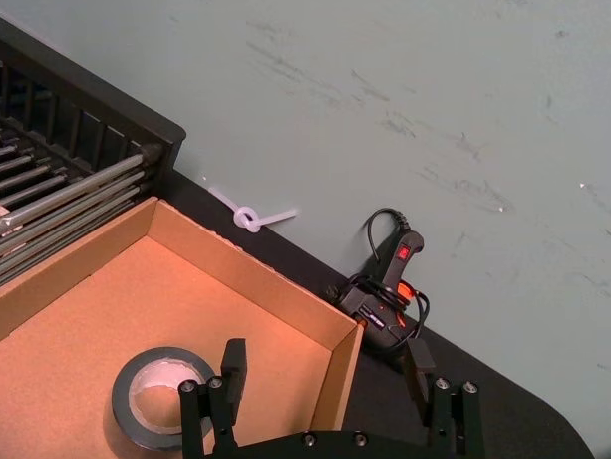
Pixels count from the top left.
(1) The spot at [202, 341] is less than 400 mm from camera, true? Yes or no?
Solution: yes
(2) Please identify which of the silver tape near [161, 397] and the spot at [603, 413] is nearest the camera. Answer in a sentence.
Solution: That's the silver tape near [161, 397].
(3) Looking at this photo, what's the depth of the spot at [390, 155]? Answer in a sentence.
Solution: It's about 348 mm away.
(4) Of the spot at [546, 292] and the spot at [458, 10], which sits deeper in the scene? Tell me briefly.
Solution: Farther: the spot at [546, 292]
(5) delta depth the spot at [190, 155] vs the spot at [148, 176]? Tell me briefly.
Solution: Around 113 mm, I think.
